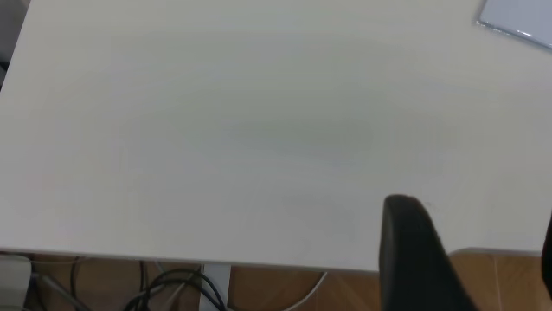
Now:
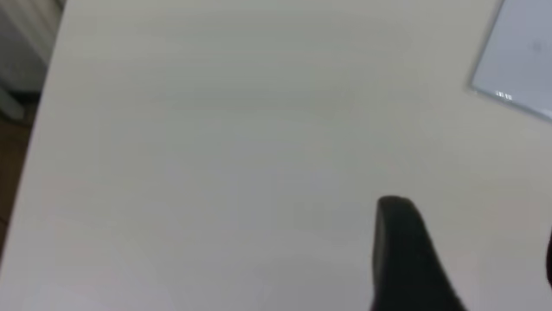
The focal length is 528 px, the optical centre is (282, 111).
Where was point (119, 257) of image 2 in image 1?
[101, 186]
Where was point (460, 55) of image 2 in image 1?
out of view
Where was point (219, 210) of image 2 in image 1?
[210, 140]
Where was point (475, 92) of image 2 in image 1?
[483, 25]
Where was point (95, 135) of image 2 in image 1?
[79, 63]
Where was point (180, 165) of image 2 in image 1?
[169, 95]
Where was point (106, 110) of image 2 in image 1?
[92, 38]
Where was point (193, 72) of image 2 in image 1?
[185, 2]
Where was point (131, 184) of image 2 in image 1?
[117, 113]
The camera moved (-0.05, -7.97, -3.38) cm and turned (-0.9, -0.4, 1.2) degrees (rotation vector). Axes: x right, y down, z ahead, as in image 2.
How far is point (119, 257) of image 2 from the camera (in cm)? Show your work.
In image 1: (101, 186)
Lens distortion: small
Corrected for the turn = (101, 186) rotated by (0.9, 0.4, -1.2) degrees = (107, 181)
Parallax in y = 181 − 257 = -76 px
Pixels from centre = 181 − 111 = 70 px
Depth = (focal length × move down − pixels from centre × move ahead) ÷ parallax = (528 × (-7.97) − 70 × (-3.38)) ÷ (-76) = (-4208.16 − (-236.6)) ÷ (-76) = -3971.56 ÷ (-76) = 52.3 cm
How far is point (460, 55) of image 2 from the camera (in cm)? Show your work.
In image 1: out of view, so can't triangulate
Estimated depth ≈ 59.5 cm
